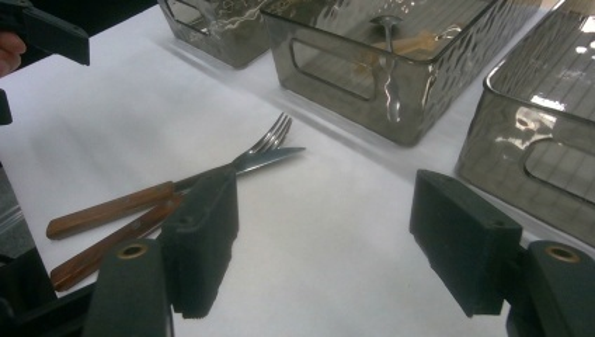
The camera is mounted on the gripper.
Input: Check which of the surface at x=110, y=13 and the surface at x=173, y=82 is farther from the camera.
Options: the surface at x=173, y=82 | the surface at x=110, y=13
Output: the surface at x=110, y=13
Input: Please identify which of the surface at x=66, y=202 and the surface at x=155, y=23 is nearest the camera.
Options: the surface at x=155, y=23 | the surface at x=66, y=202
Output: the surface at x=66, y=202
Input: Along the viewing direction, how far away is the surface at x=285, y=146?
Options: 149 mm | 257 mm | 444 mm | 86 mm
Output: 257 mm
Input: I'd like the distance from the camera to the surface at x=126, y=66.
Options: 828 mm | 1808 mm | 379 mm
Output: 379 mm
